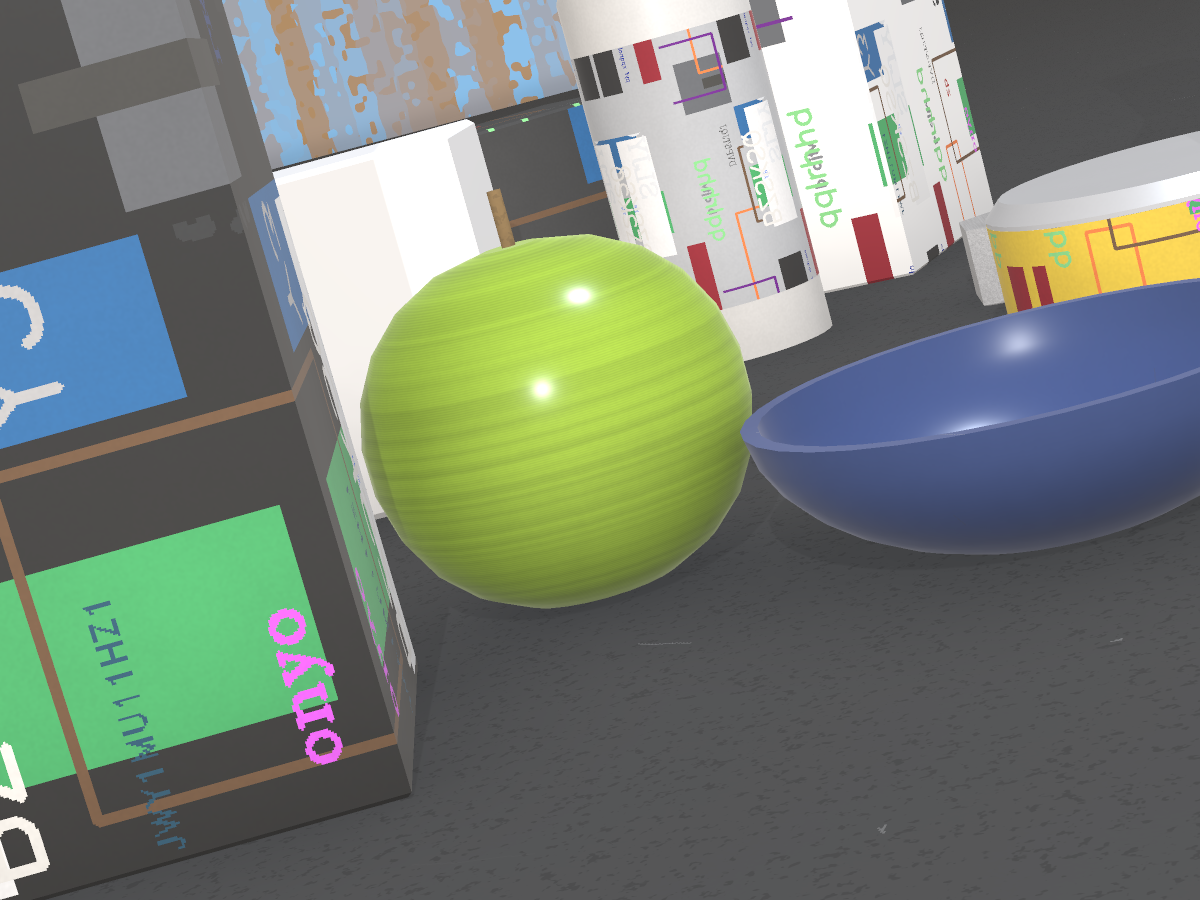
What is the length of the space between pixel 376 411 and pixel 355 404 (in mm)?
149

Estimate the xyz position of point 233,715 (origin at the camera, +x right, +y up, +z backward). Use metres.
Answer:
(-0.052, -0.038, -0.347)

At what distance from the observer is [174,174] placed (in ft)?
1.098

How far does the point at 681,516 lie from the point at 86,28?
0.137m

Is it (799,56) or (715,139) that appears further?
(799,56)

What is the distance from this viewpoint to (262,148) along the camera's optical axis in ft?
1.321

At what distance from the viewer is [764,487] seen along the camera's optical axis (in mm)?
493

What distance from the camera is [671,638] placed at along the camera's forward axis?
0.398 m

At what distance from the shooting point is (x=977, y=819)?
11.13 inches

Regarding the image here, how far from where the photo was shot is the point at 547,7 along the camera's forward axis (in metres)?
3.466

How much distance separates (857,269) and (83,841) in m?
0.432

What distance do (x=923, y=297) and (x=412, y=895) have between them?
15.84 inches

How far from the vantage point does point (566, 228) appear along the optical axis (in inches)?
27.58

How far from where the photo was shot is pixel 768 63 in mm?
731

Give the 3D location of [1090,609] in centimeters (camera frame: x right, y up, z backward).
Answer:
(7.0, -2.3, -35.1)

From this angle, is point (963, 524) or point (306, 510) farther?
point (963, 524)

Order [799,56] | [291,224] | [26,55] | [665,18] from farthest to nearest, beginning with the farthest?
[799,56] → [665,18] → [291,224] → [26,55]

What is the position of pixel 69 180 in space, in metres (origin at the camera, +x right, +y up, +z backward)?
(-0.072, 0.037, -0.334)

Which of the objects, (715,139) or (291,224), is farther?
(715,139)

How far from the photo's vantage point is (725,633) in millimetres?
392

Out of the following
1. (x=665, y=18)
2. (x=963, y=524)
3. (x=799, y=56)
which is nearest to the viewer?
(x=963, y=524)

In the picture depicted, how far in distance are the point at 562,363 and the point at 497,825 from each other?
100 mm

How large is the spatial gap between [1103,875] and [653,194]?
0.415 m
